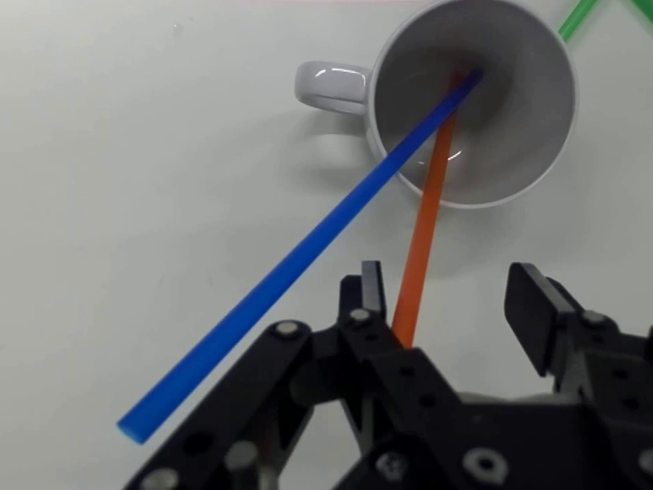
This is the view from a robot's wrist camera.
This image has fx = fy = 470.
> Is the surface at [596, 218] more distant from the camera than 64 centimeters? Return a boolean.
false
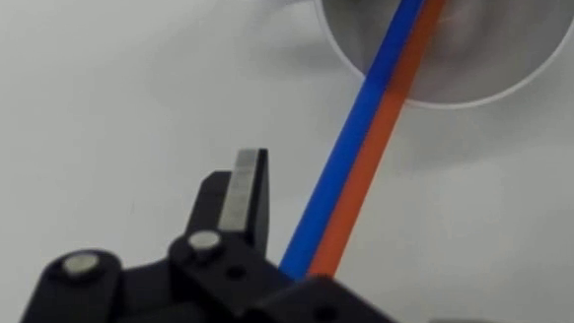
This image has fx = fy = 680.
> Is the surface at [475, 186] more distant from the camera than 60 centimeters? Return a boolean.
false
